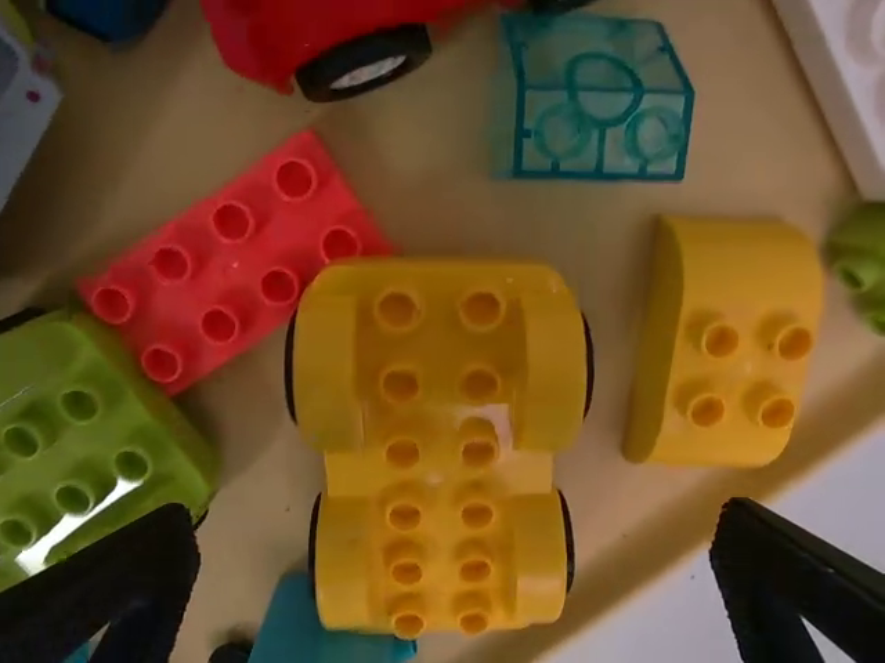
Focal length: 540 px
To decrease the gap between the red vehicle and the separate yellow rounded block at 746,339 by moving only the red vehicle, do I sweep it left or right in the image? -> Right.
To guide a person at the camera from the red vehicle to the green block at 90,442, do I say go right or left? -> Left.
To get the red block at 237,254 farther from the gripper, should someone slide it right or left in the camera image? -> Left.
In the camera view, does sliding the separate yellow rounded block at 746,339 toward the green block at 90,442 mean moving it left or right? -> Left.
